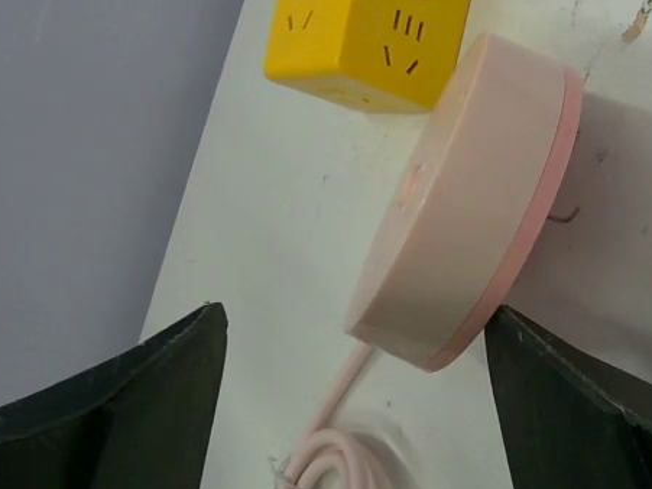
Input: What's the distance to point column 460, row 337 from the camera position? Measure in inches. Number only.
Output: 5.5
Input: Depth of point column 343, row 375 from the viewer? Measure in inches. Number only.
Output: 10.5
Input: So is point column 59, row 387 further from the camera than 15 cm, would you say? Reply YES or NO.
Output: NO
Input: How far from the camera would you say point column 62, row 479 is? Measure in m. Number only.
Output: 0.070
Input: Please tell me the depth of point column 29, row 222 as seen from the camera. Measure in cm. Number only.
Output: 45.5
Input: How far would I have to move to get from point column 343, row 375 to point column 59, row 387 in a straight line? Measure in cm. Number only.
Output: 18.4
